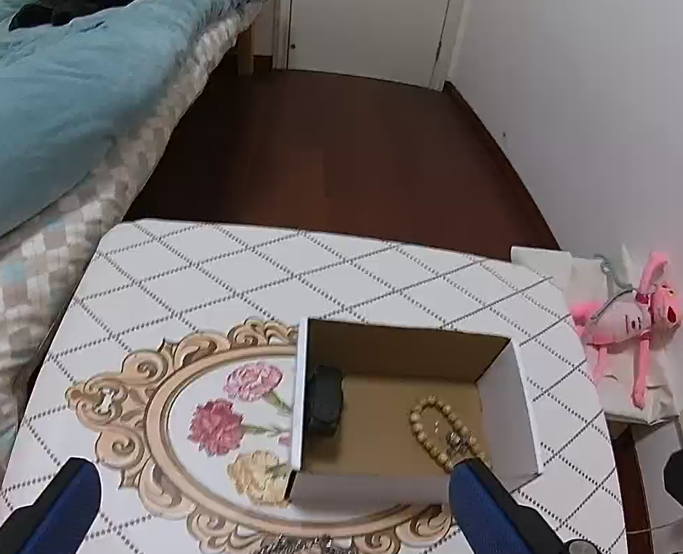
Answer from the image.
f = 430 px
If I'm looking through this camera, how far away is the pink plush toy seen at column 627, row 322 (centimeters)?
74.2 cm
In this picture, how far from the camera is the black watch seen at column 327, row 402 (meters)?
0.275 m
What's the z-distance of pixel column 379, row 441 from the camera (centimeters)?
31.7 cm
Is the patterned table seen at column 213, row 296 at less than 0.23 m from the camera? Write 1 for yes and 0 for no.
0
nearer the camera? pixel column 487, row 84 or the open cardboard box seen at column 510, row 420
The open cardboard box seen at column 510, row 420
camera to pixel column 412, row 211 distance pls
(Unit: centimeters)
130.6 cm
